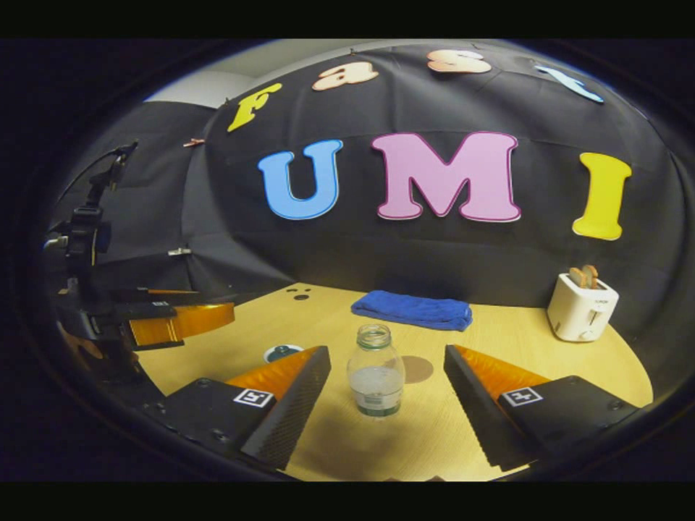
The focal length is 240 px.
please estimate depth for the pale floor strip I can't see the pale floor strip here.
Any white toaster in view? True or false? True.
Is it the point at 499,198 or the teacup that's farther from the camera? I can't tell, because I don't see any teacup.
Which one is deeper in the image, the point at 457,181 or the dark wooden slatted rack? No dark wooden slatted rack in view, so I can't say.
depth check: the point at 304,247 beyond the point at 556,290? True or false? True.
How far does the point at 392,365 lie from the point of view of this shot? 22.0 centimetres.
